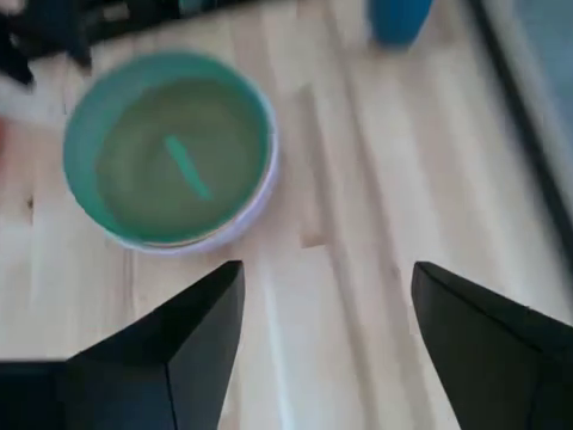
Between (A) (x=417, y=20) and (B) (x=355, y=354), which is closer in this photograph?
(B) (x=355, y=354)

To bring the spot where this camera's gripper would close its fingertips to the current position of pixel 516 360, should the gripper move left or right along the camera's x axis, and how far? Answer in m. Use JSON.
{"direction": "right", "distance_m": 0.026}

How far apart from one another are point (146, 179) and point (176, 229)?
0.204 ft

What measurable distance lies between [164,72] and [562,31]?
1541mm

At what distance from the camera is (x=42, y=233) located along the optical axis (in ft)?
1.493

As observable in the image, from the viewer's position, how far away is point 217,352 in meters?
0.081

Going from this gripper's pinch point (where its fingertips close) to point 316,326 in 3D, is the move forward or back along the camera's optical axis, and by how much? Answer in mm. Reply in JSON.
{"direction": "forward", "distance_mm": 261}

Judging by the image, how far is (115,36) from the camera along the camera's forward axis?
20.54 inches

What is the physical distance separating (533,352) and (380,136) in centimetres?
37.9

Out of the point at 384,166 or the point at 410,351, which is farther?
the point at 384,166

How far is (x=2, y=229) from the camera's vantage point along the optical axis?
1.528ft

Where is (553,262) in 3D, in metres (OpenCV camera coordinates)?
(0.246, 0.043, 0.349)

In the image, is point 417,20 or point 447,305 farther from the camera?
point 417,20

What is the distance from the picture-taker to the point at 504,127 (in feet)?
1.299

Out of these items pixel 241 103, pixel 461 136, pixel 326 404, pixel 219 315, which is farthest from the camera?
pixel 461 136

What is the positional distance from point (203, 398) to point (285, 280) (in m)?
0.318

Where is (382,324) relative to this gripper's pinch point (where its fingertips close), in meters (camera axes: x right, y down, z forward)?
(0.077, 0.083, 0.251)

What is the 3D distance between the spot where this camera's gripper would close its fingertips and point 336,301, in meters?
0.275

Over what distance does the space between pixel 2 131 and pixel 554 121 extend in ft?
2.155

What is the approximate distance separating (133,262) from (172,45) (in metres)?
0.285

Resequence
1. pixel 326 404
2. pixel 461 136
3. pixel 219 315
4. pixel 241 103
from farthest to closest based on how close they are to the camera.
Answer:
pixel 461 136 > pixel 241 103 > pixel 326 404 > pixel 219 315

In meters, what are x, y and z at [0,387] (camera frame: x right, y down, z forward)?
(-0.025, 0.015, 0.035)

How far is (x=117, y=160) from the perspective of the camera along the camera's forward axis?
0.375 m

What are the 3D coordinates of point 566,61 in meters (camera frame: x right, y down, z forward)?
(0.960, -0.526, 1.298)

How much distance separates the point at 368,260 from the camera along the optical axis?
38.0 cm

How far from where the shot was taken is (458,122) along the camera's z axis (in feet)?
1.336

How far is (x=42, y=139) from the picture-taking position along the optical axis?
49.8cm
